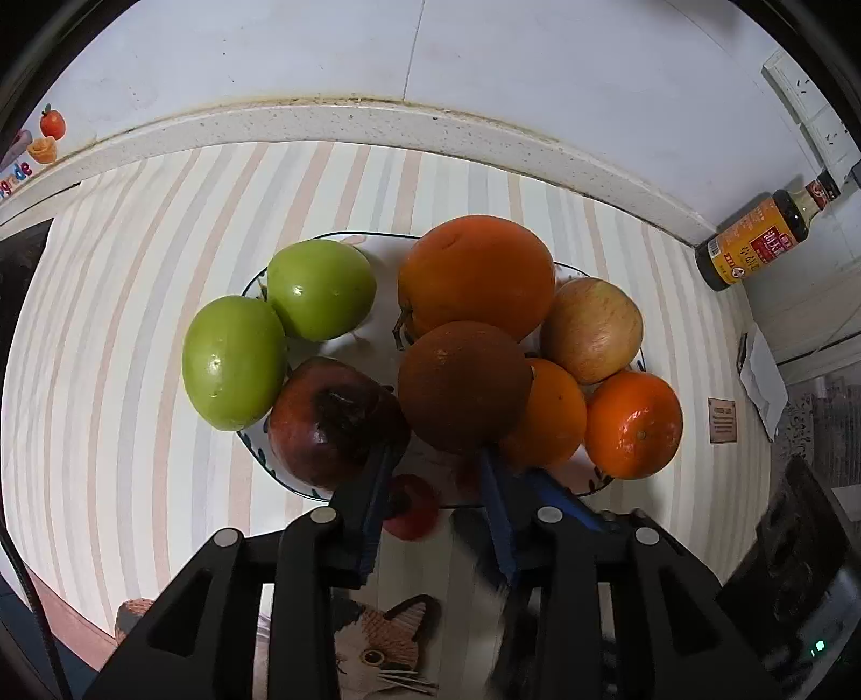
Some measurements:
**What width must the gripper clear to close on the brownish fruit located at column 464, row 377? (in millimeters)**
Looks like 51 millimeters.

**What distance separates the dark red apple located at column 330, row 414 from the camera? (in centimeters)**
That's 12.1 centimeters.

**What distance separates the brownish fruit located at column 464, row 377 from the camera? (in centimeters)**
11.5 centimeters from the camera.

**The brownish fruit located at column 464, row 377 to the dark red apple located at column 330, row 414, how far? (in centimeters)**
Roughly 5.3 centimeters in a straight line.

